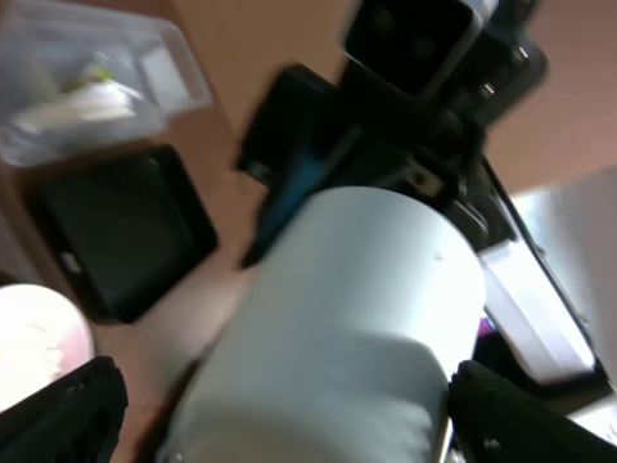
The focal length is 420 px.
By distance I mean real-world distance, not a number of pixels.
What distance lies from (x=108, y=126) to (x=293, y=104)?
1.531 feet

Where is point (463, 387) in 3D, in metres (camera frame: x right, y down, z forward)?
(0.033, 0.034, 0.092)

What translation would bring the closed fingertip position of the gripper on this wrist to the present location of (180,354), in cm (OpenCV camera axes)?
(-17.3, 13.8, 47.9)

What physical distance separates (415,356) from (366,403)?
1.9 cm

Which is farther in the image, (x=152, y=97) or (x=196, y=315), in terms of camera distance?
(x=152, y=97)

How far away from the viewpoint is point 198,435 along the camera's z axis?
84 millimetres

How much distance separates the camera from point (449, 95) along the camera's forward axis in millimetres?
167

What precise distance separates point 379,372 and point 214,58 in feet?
3.17

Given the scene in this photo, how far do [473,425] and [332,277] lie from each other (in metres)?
0.04

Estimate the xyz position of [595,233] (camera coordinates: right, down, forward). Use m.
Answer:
(1.473, 0.010, 2.211)

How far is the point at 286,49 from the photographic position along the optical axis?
90.7 cm

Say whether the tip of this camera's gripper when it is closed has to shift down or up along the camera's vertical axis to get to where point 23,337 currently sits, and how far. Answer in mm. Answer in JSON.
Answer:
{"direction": "down", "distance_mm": 66}

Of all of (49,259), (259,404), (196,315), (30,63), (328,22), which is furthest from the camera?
(328,22)

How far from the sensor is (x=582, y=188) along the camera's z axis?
7.057 feet

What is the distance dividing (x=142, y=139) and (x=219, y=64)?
37.6cm

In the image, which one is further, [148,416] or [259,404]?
[148,416]

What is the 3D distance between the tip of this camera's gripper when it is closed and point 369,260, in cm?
3.8

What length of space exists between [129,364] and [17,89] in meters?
0.34

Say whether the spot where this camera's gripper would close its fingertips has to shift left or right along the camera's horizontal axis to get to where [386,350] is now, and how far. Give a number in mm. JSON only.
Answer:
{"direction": "right", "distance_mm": 23}

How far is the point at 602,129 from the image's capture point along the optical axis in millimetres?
890

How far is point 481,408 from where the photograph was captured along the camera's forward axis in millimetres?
84

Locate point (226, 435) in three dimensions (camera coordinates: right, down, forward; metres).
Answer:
(-0.016, 0.040, 0.081)

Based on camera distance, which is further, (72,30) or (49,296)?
(72,30)

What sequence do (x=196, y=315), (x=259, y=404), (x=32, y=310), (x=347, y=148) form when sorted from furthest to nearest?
1. (x=196, y=315)
2. (x=32, y=310)
3. (x=347, y=148)
4. (x=259, y=404)

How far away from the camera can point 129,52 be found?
652mm

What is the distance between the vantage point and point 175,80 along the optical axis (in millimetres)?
667

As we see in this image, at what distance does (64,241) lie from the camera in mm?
430
